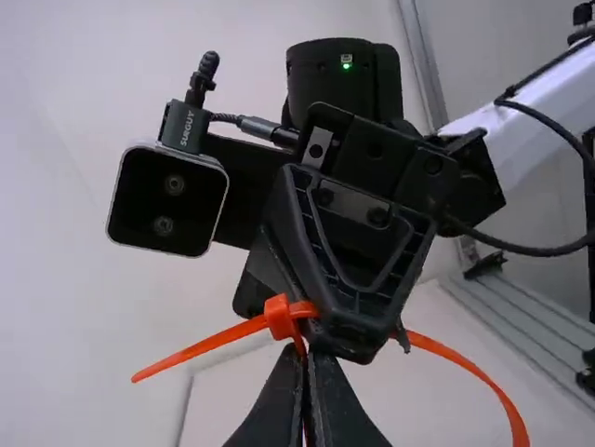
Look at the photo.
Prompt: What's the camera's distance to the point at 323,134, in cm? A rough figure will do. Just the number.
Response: 15

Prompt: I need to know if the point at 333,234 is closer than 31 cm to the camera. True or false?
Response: true

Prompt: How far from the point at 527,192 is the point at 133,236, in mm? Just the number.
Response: 1026

